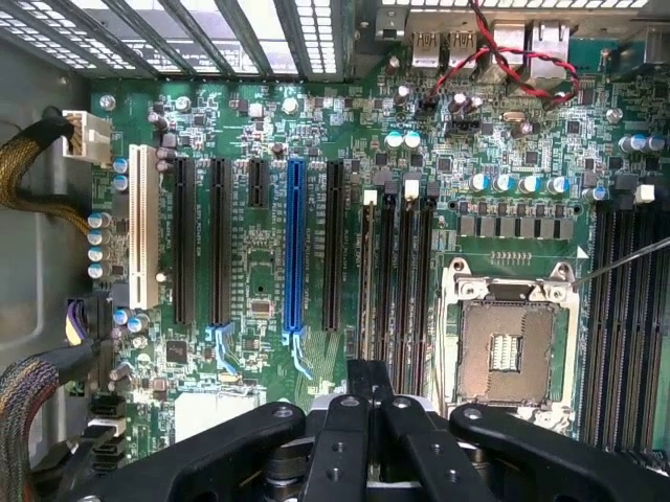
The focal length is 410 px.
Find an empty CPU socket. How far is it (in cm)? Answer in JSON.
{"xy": [511, 339], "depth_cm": 22.4}
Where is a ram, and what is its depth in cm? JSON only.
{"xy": [370, 280], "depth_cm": 22.3}
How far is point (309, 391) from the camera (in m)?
0.232
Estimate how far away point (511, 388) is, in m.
0.225
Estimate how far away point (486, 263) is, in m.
0.222
